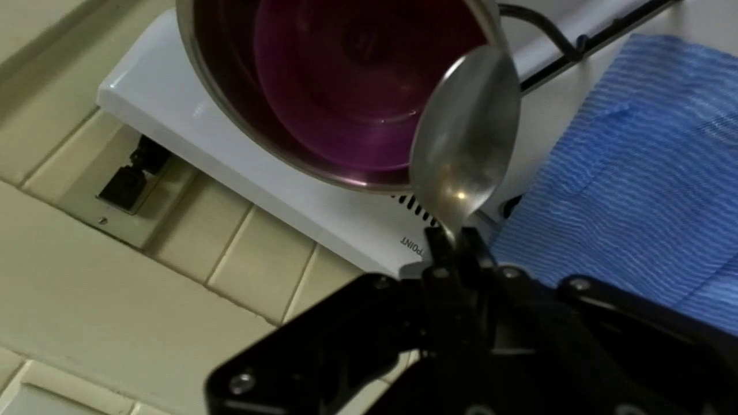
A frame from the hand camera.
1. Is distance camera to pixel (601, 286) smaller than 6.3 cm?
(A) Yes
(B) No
(B)
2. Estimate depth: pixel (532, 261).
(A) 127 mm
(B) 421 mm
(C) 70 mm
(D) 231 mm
(B)
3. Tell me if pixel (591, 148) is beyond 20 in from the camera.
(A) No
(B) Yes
(A)
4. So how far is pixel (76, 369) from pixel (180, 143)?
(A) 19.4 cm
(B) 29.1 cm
(A)
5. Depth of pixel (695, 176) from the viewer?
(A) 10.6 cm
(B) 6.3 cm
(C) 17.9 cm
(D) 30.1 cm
(D)
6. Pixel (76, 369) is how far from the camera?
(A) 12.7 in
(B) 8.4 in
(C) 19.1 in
(A)
